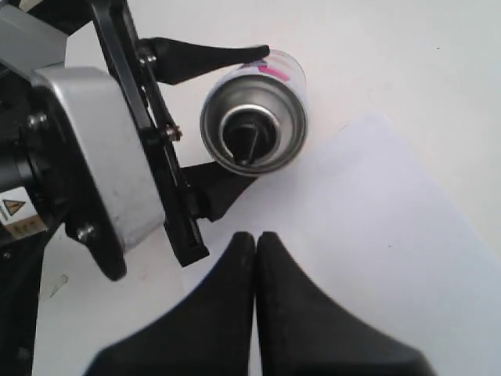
- Looking at this frame, how far are the fingertips from the black nozzle at <249, 139>? No need to be exact.
- 10 centimeters
